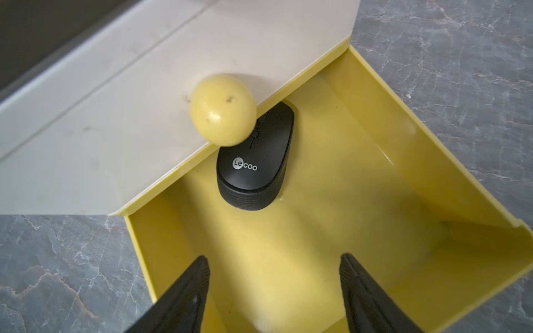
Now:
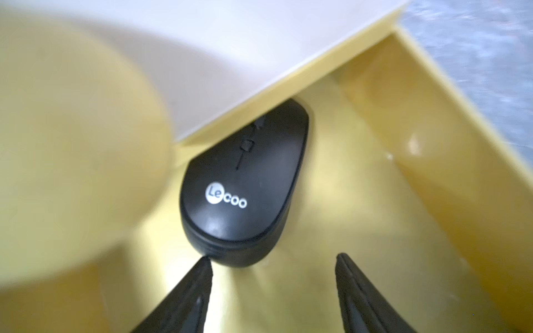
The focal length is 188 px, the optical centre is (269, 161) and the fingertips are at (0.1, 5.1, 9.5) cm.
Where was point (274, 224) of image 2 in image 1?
[274, 179]
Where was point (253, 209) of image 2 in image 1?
[261, 171]
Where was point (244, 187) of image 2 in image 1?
[255, 159]
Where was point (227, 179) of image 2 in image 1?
[244, 155]
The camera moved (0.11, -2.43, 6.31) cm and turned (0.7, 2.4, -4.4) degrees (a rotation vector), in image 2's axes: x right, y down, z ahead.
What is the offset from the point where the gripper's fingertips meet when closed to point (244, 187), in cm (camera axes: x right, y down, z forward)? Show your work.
In image 1: (255, 159)
Lens distortion: small, but non-square pixels can throw off triangulation
Estimated depth ≈ 9.1 cm
Right of the camera = (x - centre x) · depth / focal length = (244 - 269) · 9.1 / 188 = -1.2 cm
Down from the camera = (y - centre y) · depth / focal length = (187 - 161) · 9.1 / 188 = 1.3 cm
From the fingertips = (right, down, depth) - fingertips = (-1.2, 1.3, 9.1) - (0.1, 5.1, 9.5) = (-1.3, -3.8, -0.4) cm
Between the fingers? no
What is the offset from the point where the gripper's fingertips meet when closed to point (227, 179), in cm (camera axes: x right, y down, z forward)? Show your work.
In image 1: (244, 155)
Lens distortion: small, but non-square pixels can throw off triangulation
Estimated depth ≈ 9.2 cm
Right of the camera = (x - centre x) · depth / focal length = (227 - 269) · 9.2 / 188 = -2.1 cm
Down from the camera = (y - centre y) · depth / focal length = (179 - 161) · 9.2 / 188 = 0.9 cm
From the fingertips = (right, down, depth) - fingertips = (-2.1, 0.9, 9.2) - (0.1, 5.1, 9.5) = (-2.2, -4.2, -0.3) cm
Between the fingers? no
